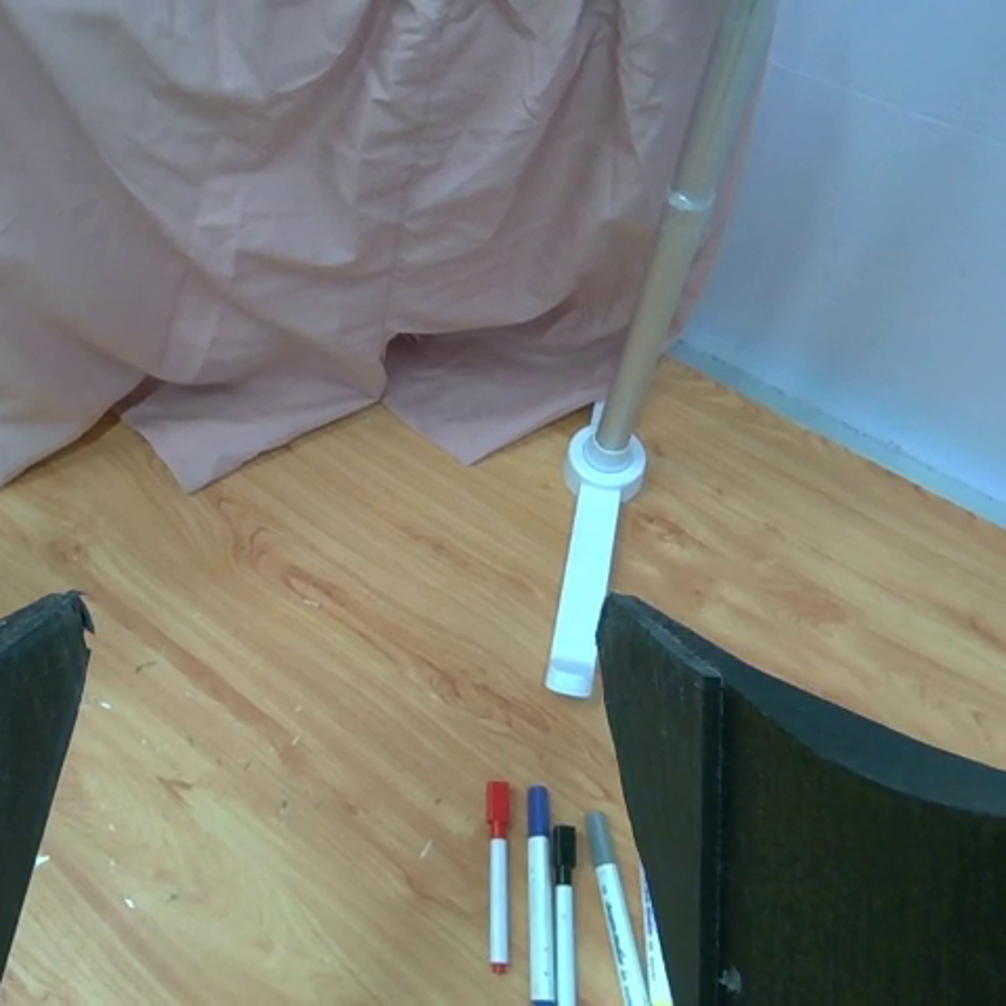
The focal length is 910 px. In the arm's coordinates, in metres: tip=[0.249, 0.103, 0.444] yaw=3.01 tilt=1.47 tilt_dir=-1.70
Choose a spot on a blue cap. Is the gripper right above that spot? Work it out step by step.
Blue cap: at (537, 791)
Where the gripper would land: (364, 971)
Error right in the picture ~ 0.105 m
Error up in the picture ~ 0.098 m
Picture right, in the arm's axes = (cos(yaw), sin(yaw)) = (cos(3.01), sin(3.01)) = (-0.991, 0.131)
Picture up, in the arm's axes = (-sin(yaw), cos(yaw)) = (-0.131, -0.991)
Move = error right * picture right + error up * picture up = 0.105 * (-0.991, 0.131) + 0.098 * (-0.131, -0.991) = (-0.117, -0.083) m
Target = tip + move = (0.249, 0.103) + (-0.117, -0.083) = (0.132, 0.020) m
Distance to move = sqrt((-0.117)**2 + (-0.083)**2) = 0.143 m
Lined up (within 0.02 m)? 0.143 >= 0.02, so no
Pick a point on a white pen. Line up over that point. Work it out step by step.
White pen: at (617, 912)
Where the gripper would land: (364, 971)
Error right in the picture ~ 0.143 m
Error up in the picture ~ 0.028 m
Picture right, in the arm's axes = (cos(yaw), sin(yaw)) = (cos(3.01), sin(3.01)) = (-0.991, 0.131)
Picture up, in the arm's axes = (-sin(yaw), cos(yaw)) = (-0.131, -0.991)
Move = error right * picture right + error up * picture up = 0.143 * (-0.991, 0.131) + 0.028 * (-0.131, -0.991) = (-0.145, -0.009) m
Target = tip + move = (0.249, 0.103) + (-0.145, -0.009) = (0.104, 0.094) m
Distance to move = sqrt((-0.145)**2 + (-0.009)**2) = 0.145 m
Lined up before moving (within 0.02 m)? 0.145 >= 0.02, so no
